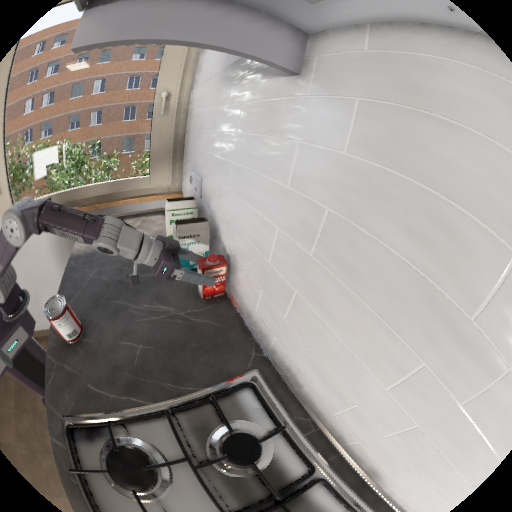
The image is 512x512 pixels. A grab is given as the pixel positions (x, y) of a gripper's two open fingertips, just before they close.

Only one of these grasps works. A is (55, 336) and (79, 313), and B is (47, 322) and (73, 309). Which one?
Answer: B

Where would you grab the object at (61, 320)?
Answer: [[49, 325], [71, 304]]

